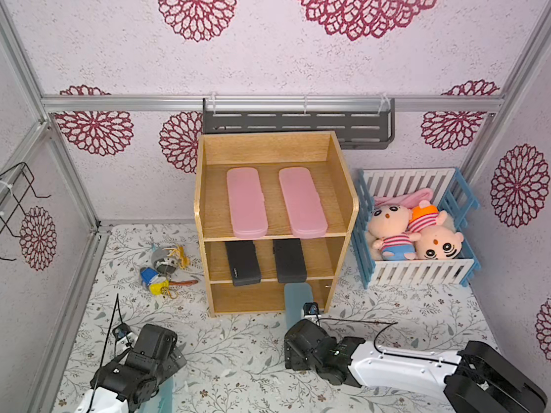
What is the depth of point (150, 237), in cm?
120.0
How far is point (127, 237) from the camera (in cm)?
120.2
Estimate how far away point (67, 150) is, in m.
1.056
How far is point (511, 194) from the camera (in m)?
0.967
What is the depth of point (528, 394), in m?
0.473
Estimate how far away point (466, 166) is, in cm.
110.3
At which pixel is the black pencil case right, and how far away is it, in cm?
(291, 249), 92.5 cm
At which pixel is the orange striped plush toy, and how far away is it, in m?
(434, 238), 1.015 m
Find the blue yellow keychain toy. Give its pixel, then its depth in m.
(158, 285), 1.032 m
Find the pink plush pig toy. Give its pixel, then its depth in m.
(389, 219), 1.031 m
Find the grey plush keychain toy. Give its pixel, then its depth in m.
(164, 264), 1.057 m
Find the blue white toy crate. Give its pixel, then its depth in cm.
(454, 195), 115.4 cm
